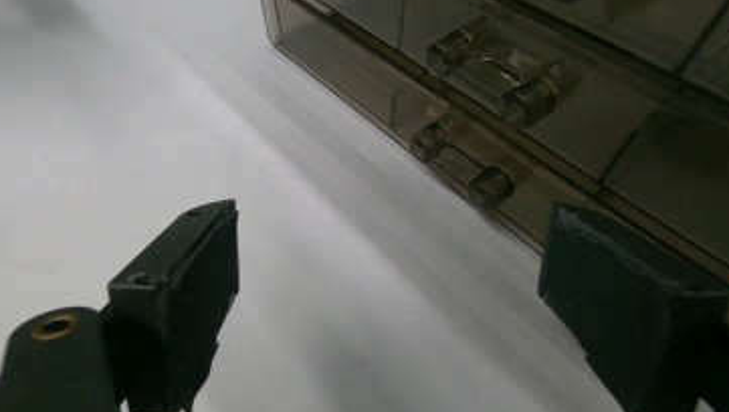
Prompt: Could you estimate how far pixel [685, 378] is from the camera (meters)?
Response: 0.065 m.

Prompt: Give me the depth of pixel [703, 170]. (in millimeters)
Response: 92 mm.

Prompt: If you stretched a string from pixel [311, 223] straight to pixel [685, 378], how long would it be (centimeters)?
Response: 10.9 cm.

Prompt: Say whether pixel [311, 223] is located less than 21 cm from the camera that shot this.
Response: Yes.

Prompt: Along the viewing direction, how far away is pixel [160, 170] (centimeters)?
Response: 16.5 cm.

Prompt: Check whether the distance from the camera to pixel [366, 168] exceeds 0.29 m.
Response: No.

